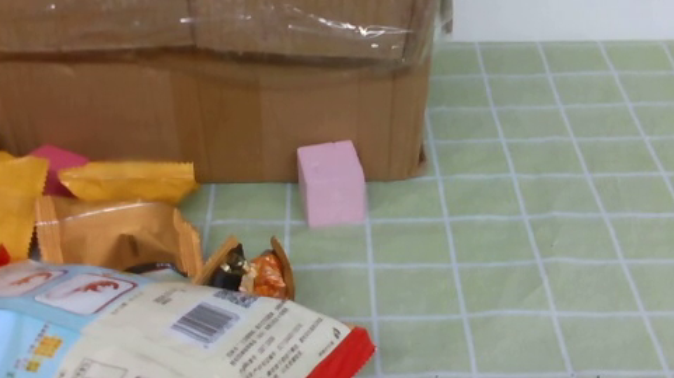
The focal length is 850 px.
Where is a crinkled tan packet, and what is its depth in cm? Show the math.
Position in the image: (114, 234)
Edge pixels: (37, 225), (199, 244)
Size in the image = √((199 − 37)² + (244 − 225)²) = 163 px
True size ≈ 9.3 cm
Depth = focal length × true size ÷ size in the image = 850 × 9.3 ÷ 163 = 48.5 cm
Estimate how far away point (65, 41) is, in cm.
49.4
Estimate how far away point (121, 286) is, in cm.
39.8
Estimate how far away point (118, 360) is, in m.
0.357
